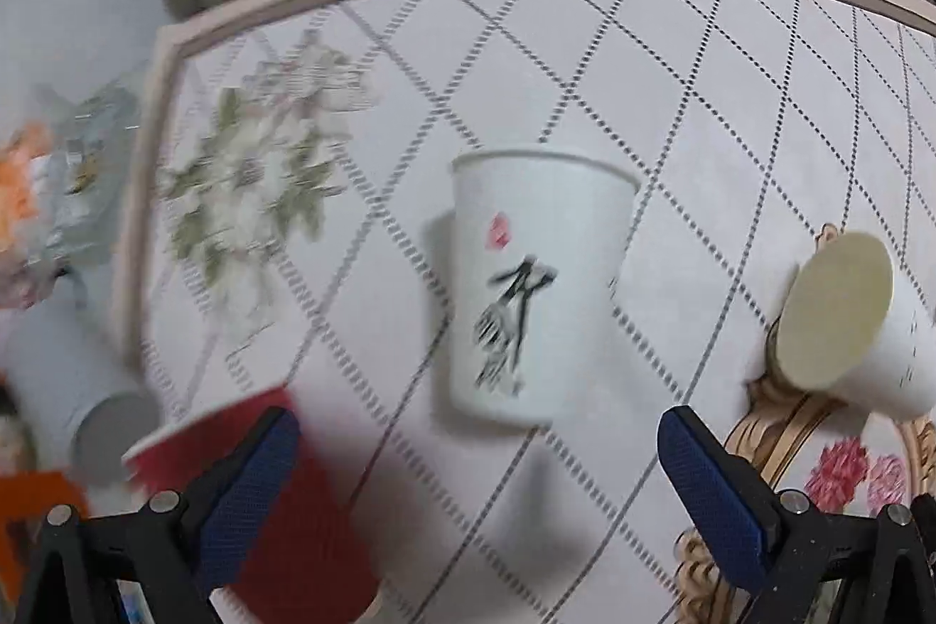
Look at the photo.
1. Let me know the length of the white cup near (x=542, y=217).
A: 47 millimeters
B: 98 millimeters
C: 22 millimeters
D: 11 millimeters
B
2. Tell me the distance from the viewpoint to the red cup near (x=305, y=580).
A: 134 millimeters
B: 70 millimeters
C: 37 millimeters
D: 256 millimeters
A
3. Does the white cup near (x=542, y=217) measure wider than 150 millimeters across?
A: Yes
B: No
B
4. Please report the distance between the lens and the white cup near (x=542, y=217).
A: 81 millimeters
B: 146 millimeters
B
